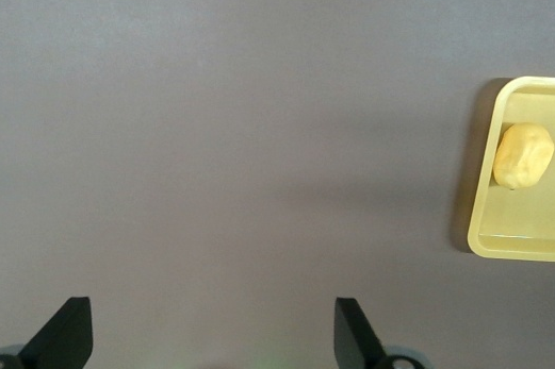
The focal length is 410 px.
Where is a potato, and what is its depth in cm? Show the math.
Position in the image: (522, 154)
Opposite edges: (512, 190), (534, 123)
Apparent size = sqrt((534 - 512)^2 + (190 - 123)^2) = 71 px
Actual size ≈ 9.1 cm
Depth = focal length * actual size / apparent size = 410 * 9.1 / 71 = 52.5 cm
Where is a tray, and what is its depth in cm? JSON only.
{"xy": [536, 241], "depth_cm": 60.4}
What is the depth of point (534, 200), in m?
0.591
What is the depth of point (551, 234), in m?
0.603
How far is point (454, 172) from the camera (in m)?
0.585
